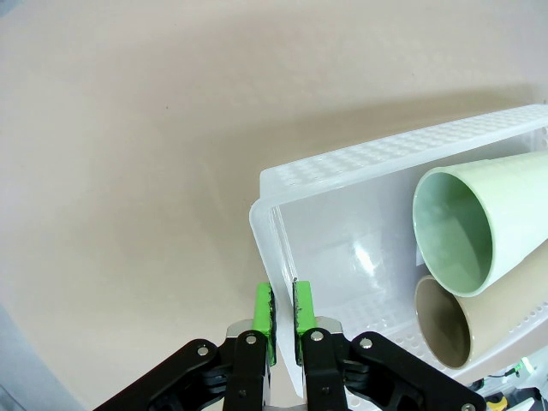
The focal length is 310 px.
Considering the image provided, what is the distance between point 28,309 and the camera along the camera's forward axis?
11.42 inches

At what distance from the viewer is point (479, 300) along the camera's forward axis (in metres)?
0.18

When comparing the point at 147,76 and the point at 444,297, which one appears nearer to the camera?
the point at 147,76

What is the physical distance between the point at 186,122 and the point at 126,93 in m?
0.05

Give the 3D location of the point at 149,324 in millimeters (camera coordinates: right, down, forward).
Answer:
(-129, 120, 290)

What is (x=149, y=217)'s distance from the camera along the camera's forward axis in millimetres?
242

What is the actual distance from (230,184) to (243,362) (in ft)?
0.53

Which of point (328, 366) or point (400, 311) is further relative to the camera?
point (400, 311)

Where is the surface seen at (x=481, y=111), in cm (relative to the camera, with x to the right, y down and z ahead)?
(17.5, -8.2, 21.0)

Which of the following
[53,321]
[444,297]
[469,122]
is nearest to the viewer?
[469,122]

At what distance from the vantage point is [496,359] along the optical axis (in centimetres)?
34.4

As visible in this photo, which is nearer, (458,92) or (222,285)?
(458,92)

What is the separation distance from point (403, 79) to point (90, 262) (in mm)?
316

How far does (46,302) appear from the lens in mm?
283

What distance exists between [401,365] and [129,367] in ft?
1.17

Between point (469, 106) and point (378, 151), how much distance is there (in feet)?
0.41

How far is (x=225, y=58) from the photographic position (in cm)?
19.7

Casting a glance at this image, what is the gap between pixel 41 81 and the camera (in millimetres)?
193

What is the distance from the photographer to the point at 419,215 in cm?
21.0

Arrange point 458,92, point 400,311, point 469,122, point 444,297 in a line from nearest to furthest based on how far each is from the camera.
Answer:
point 469,122 < point 458,92 < point 444,297 < point 400,311

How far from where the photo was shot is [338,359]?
9.4cm

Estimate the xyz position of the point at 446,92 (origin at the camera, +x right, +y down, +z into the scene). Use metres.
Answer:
(0.136, -0.093, 0.206)

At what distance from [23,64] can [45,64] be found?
3.0 centimetres
